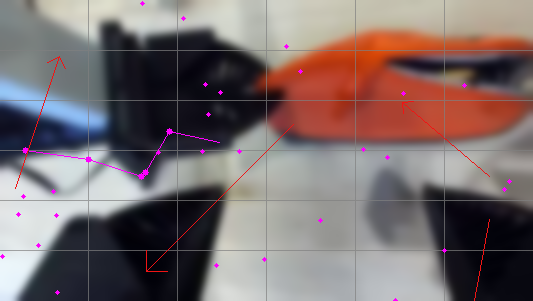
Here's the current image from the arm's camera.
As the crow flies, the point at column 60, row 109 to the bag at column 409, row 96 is 23.1 centimeters.
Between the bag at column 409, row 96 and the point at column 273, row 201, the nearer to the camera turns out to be the bag at column 409, row 96.
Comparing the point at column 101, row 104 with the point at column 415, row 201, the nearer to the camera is the point at column 101, row 104.
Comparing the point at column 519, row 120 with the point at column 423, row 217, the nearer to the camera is the point at column 519, row 120.
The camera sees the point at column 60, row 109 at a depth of 28.1 centimeters.
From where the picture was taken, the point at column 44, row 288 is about 12.4 centimeters away.
